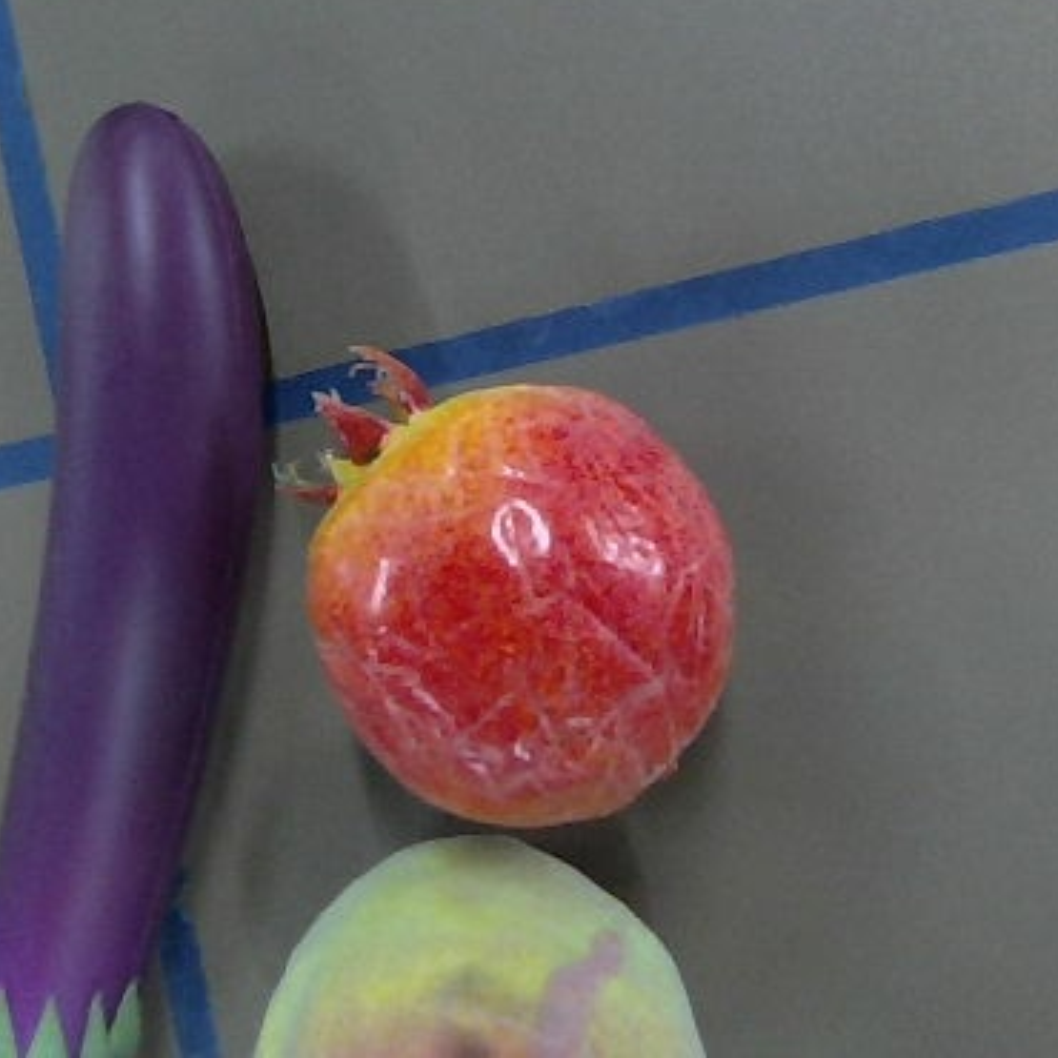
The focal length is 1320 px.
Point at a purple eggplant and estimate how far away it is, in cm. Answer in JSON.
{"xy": [161, 356], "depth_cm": 26.4}
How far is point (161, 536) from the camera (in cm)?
26.3
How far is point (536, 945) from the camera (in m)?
0.228
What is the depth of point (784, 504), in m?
0.275
